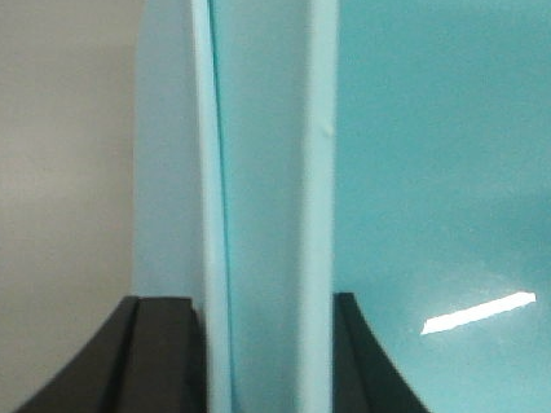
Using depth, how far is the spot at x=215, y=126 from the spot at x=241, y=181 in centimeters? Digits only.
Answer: 1.7
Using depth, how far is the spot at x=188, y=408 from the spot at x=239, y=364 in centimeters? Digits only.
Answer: 1.8
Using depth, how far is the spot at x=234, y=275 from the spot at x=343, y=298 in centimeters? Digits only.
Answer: 1.8
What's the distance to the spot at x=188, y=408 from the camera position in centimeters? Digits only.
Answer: 8.3
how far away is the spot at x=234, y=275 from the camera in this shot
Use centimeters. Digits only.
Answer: 10.7
